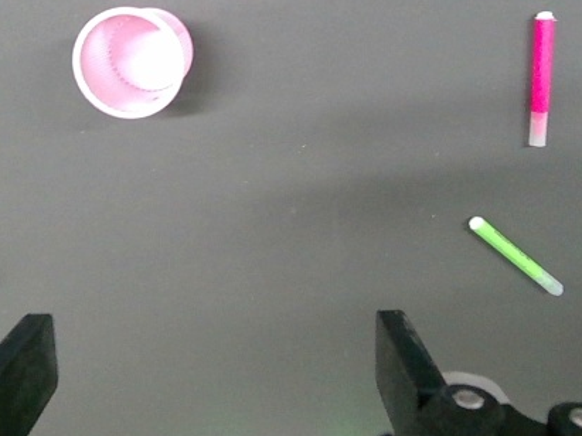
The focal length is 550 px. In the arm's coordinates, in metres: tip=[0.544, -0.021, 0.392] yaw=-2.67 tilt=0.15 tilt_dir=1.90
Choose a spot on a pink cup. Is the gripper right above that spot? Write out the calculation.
Pink cup: at (132, 53)
Spot straight below the gripper: (250, 110)
Error right in the image ~ -0.114 m
Error up in the image ~ 0.059 m
Image right, in the arm's axes = (cos(yaw), sin(yaw)) = (cos(-2.67), sin(-2.67)) = (-0.891, -0.454)
Image up, in the arm's axes = (-sin(yaw), cos(yaw)) = (0.454, -0.891)
Move = error right * image right + error up * image up = -0.114 * (-0.891, -0.454) + 0.059 * (0.454, -0.891) = (0.128, -0.001) m
New position = tip + move = (0.544, -0.021) + (0.128, -0.001) = (0.672, -0.022) m
Distance to move = sqrt(0.128**2 + (-0.001)**2) = 0.128 m
Lined up (within 0.02 m)? 0.128 >= 0.02, so no
